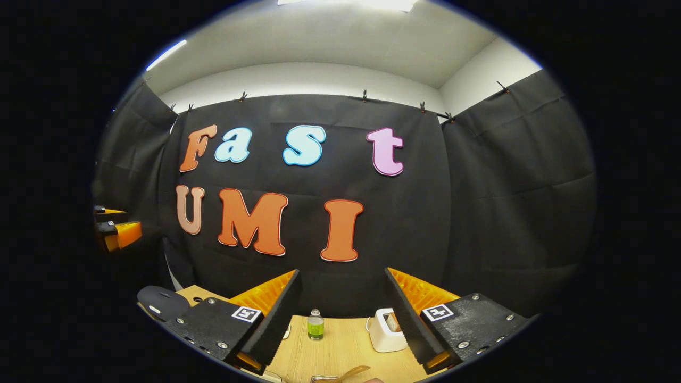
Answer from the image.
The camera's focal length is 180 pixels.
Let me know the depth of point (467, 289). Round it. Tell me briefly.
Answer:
Looks like 52 cm.
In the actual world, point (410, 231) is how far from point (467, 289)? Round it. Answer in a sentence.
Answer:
It's about 47 cm.
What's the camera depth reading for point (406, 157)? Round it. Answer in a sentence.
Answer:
It's roughly 87 cm from the lens.
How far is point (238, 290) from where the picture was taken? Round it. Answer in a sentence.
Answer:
The depth is 64 cm.
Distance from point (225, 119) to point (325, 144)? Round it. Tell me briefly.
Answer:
Roughly 66 cm in a straight line.
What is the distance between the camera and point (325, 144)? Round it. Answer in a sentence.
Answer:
The depth is 81 cm.
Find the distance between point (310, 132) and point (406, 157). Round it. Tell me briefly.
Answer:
Somewhere around 52 cm.
